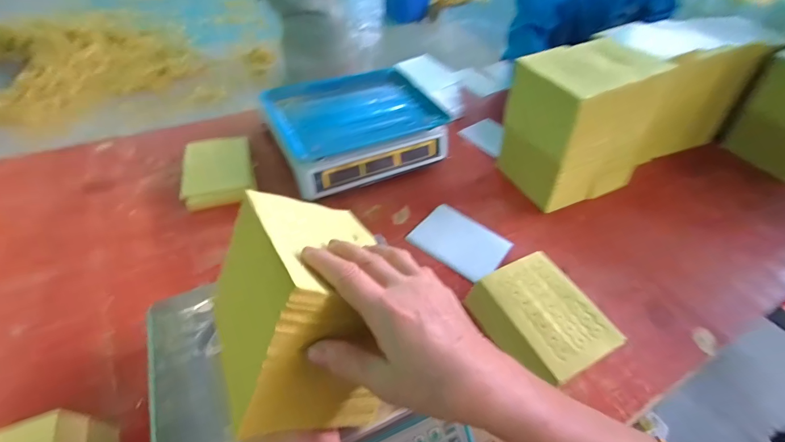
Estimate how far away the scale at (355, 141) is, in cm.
76.3
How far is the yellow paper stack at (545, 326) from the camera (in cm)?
51.9
